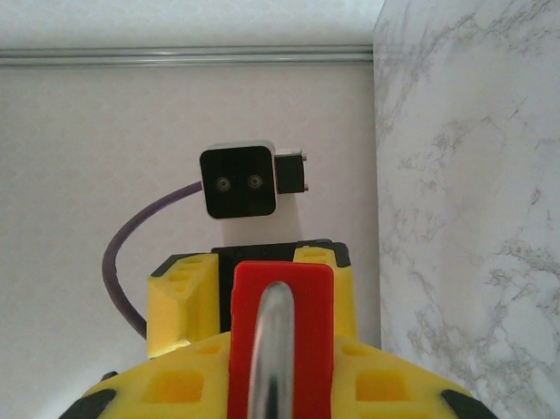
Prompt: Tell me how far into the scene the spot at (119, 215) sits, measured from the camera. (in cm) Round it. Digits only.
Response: 80

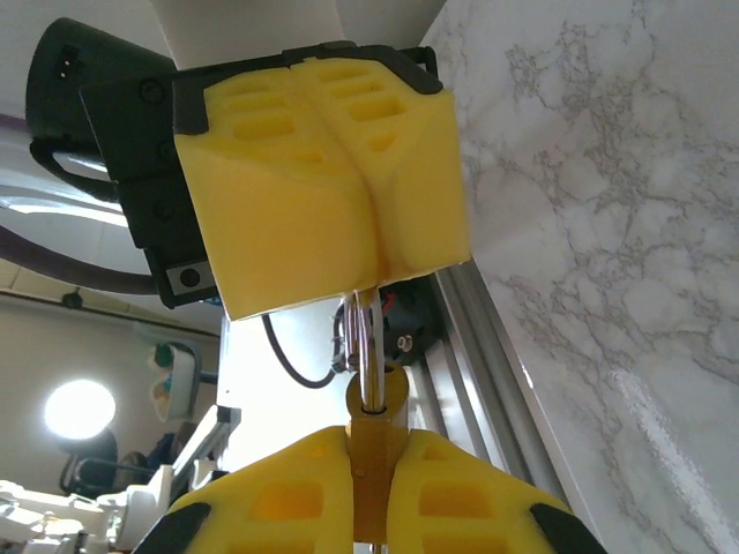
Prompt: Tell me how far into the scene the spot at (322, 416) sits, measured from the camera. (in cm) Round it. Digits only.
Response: 49

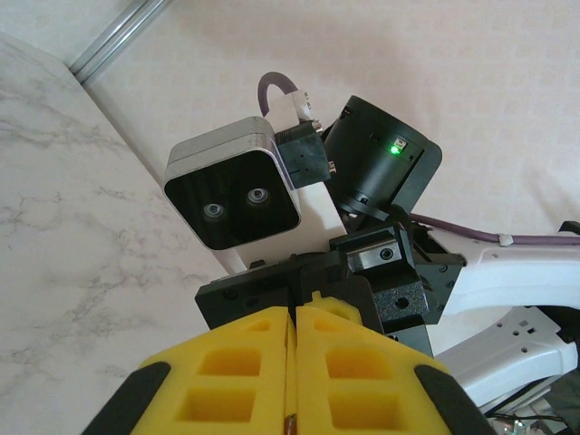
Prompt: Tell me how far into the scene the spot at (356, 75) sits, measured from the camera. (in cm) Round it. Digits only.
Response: 68

